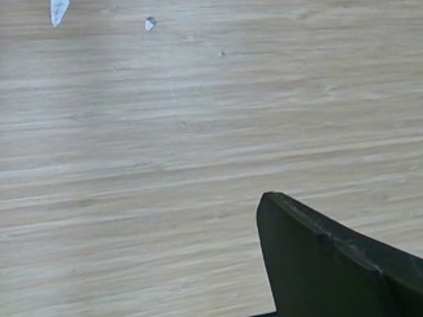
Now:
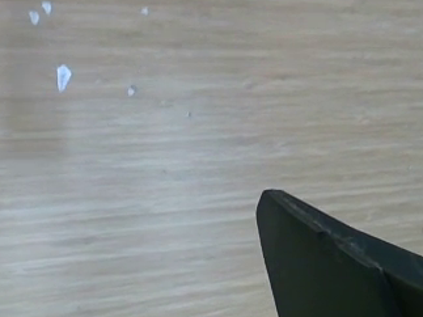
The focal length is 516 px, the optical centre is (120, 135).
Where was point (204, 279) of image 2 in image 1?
[218, 237]
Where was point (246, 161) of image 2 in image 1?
[285, 109]
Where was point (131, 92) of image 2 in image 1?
[149, 25]
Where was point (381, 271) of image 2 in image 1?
on the gripper
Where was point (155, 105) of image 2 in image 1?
[179, 42]
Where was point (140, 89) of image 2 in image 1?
[161, 22]
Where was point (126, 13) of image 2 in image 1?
out of view
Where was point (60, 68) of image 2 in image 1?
out of view
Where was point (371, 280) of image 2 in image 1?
on the gripper
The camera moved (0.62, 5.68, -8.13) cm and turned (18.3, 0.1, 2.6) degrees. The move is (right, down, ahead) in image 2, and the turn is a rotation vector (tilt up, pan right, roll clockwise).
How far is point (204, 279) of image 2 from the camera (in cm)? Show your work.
Same point in image 1: (218, 237)
Lens distortion: small
With the camera's turn undone = (218, 237) rotated by (-18.3, -0.1, -2.6) degrees = (238, 421)
Shift in y = 421 - 279 = 142 px
Pixels from centre = 421 - 135 = 286 px
Depth = (focal length × move down - pixels from centre × move ahead) / shift = (516 × 5.68 - 286 × (-8.13)) / 142 = (2930.88 - (-2325.18)) / 142 = 5256.06 / 142 = 37.0 cm
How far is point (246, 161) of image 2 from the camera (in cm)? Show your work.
Same point in image 1: (285, 109)
Lens distortion: small
With the camera's turn undone = (285, 109) rotated by (-18.3, -0.1, -2.6) degrees = (292, 269)
Shift in y = 269 - 161 = 108 px
Pixels from centre = 269 - 135 = 134 px
Depth = (focal length × move down - pixels from centre × move ahead) / shift = (516 × 5.68 - 134 × (-8.13)) / 108 = (2930.88 - (-1089.42)) / 108 = 4020.3 / 108 = 37.2 cm
